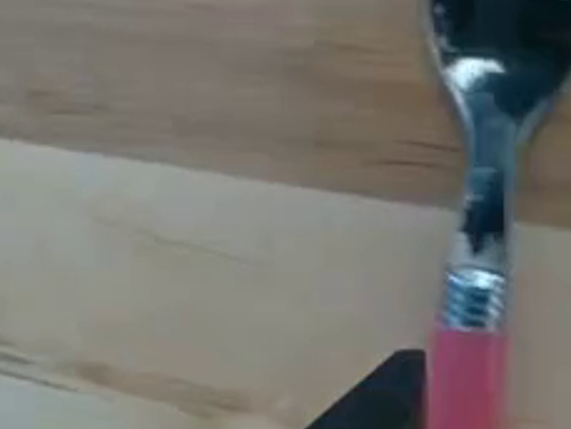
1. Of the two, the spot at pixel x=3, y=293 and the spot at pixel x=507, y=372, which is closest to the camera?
The spot at pixel x=507, y=372.
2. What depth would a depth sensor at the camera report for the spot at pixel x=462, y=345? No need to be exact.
13 centimetres.
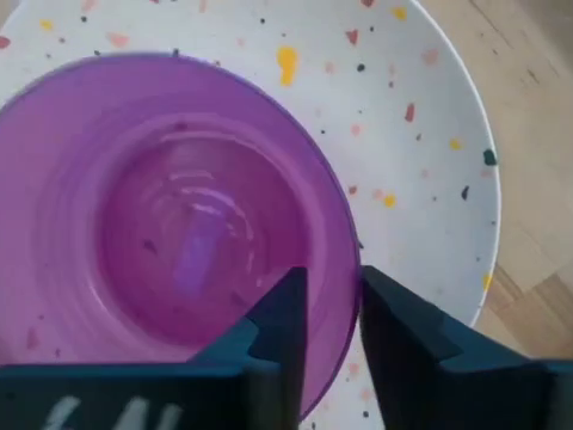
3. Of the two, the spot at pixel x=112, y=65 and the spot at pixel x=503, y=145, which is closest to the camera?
The spot at pixel x=112, y=65.
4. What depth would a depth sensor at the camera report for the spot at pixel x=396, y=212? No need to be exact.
15 centimetres.
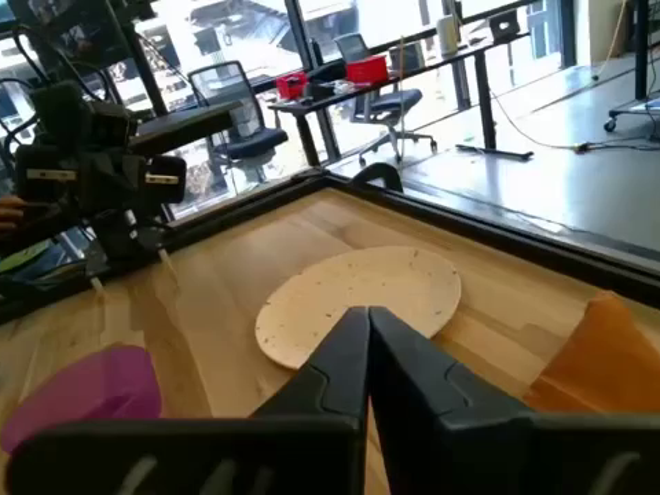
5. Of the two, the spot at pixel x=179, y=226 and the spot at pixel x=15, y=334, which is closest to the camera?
The spot at pixel x=15, y=334.
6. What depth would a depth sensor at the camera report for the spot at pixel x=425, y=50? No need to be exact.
332 centimetres.
